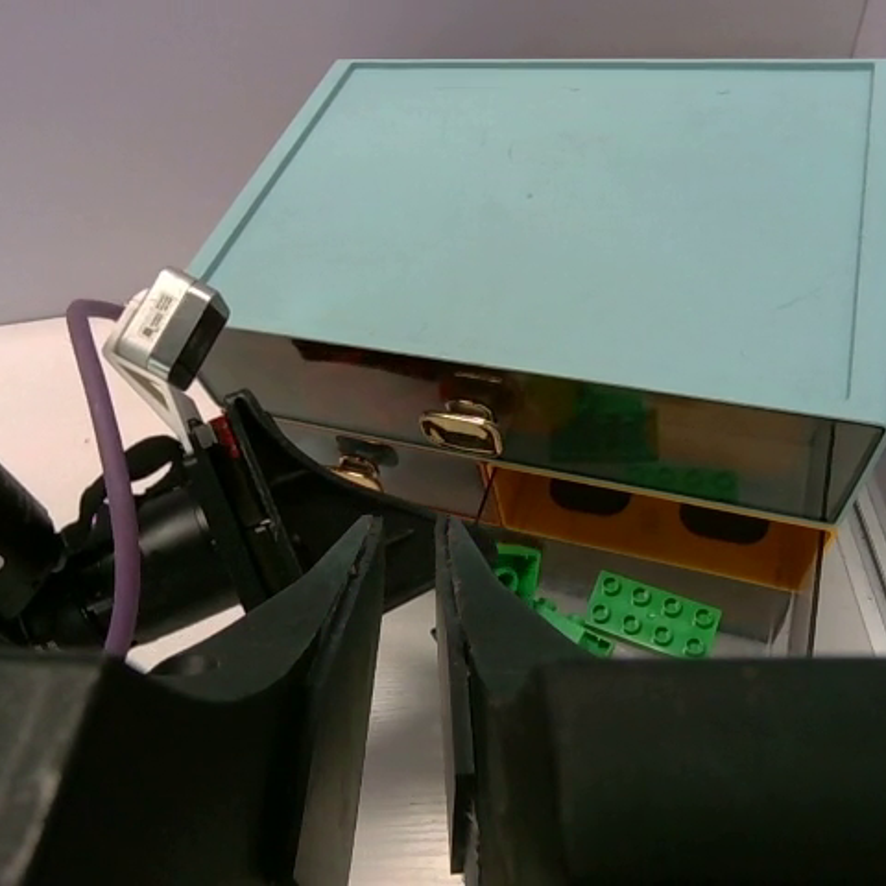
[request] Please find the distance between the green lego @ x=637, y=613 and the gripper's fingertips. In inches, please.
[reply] about 10.2 in
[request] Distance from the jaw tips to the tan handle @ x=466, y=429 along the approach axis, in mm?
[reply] about 135 mm
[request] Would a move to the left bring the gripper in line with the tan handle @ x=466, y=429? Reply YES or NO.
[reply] NO
